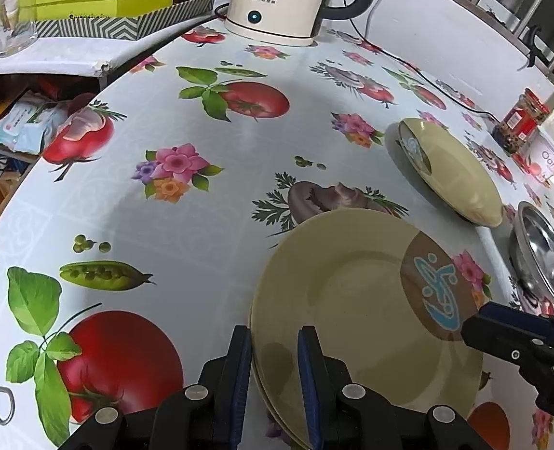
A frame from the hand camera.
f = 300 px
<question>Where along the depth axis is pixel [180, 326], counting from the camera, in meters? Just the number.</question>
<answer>0.137</answer>
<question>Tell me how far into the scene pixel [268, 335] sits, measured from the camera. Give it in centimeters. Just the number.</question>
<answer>12.2</answer>
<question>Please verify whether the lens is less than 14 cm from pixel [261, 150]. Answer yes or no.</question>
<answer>no</answer>
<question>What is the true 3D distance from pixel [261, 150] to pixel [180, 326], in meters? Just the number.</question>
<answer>0.143</answer>
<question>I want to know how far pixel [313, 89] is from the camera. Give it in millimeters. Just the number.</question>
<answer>307</answer>
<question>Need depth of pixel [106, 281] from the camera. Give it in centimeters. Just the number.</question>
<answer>13.9</answer>
